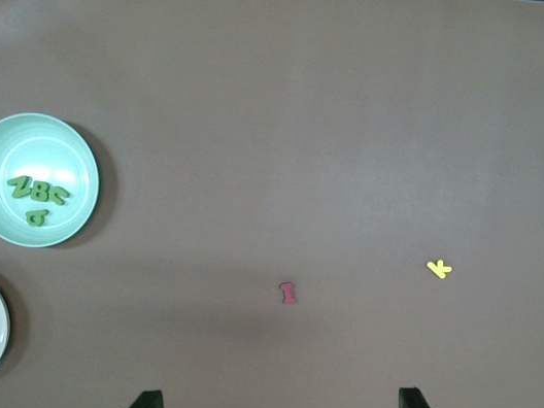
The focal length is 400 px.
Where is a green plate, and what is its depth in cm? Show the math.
Pixel: (37, 174)
Edge pixels: (38, 113), (38, 246)
Size in pixels = 246 - 113 = 133 px
Actual size ≈ 19.8 cm
Distance from the camera = focal length × actual size / size in pixels = 400 × 19.8 / 133 = 59.5 cm
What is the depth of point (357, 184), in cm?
60.4
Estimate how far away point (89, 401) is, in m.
0.637
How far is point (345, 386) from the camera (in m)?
0.624
